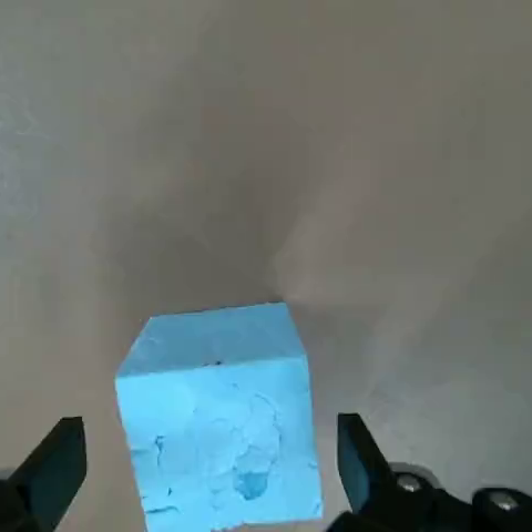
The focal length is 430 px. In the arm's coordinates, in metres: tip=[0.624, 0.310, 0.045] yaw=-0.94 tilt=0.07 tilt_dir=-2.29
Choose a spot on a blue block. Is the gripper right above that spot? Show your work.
Blue block: pixel (222, 442)
Going straight down, the gripper lands at: (215, 418)
Gap right in the picture ≈ 0.003 m
Gap up in the picture ≈ 0.004 m
Picture right, in the arm's axes = (cos(yaw), sin(yaw)) = (cos(-0.94), sin(-0.94)) = (0.590, -0.808)
Picture up, in the arm's axes = (-sin(yaw), cos(yaw)) = (0.808, 0.590)
Move = gap right * picture right + gap up * picture up = 0.003 * (0.590, -0.808) + 0.004 * (0.808, 0.590) = (0.005, 0.000) m
Target = tip + move = (0.624, 0.310) + (0.005, 0.000) = (0.629, 0.310) m
Distance to move = sqrt(0.005^2 + 0.000^2) = 0.005 m
Lined up (within 0.02 m)? 0.005 < 0.02, so yes
